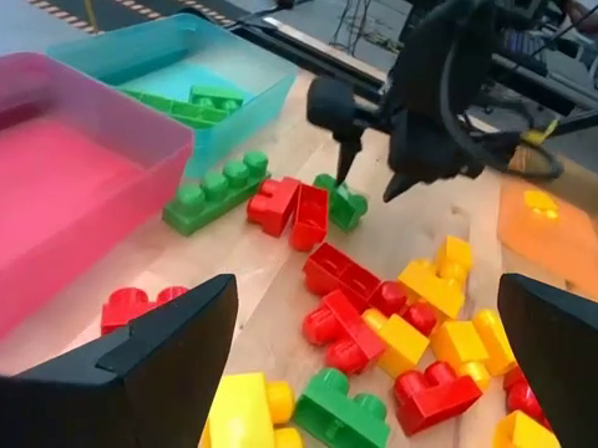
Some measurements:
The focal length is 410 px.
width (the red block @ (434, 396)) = 3.9 centimeters.
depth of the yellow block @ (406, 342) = 33.3 centimeters.
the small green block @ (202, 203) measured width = 4.2 centimeters.
